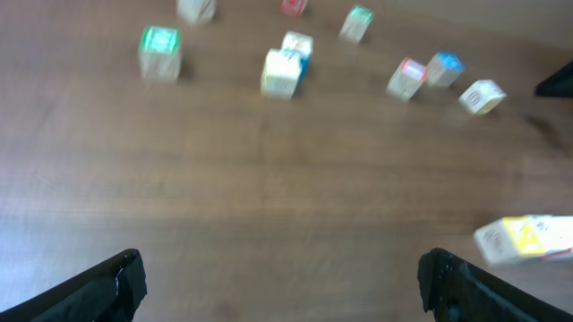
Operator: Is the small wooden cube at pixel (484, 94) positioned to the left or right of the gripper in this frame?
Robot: right
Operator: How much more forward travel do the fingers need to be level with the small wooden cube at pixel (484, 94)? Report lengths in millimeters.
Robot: 282
